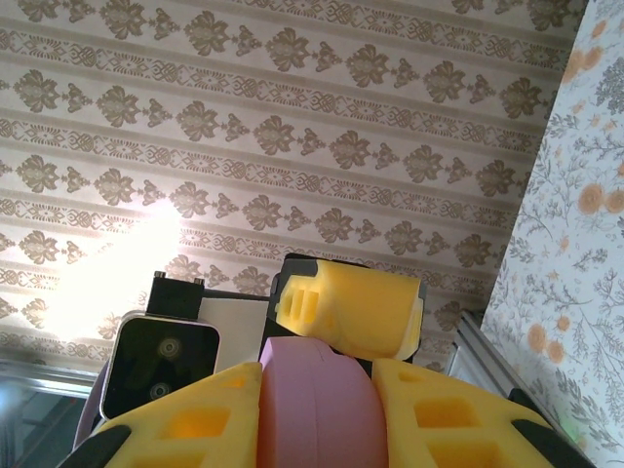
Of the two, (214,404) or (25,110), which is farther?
(25,110)

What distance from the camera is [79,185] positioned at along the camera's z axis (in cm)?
68.6

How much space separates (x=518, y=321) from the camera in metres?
0.582

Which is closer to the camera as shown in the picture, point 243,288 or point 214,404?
point 214,404

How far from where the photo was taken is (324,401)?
6.9 cm

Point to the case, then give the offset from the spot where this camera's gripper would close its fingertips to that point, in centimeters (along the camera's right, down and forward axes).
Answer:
(317,400), offset (-0.1, -0.5, -2.4)

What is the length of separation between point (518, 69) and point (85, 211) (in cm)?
80.9

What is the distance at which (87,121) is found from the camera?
654 mm

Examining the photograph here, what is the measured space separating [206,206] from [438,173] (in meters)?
0.428

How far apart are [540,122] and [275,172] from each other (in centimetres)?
47.7

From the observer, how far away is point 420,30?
625mm

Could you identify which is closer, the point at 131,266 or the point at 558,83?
the point at 558,83

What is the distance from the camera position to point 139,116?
653 millimetres

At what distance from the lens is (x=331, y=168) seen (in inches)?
26.98

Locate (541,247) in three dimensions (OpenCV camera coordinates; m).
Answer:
(0.334, 0.020, 0.557)

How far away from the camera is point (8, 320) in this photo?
0.764 meters

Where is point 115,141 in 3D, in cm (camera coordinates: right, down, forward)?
(-35.1, -16.1, 66.4)

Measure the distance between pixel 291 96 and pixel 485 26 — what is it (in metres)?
0.341
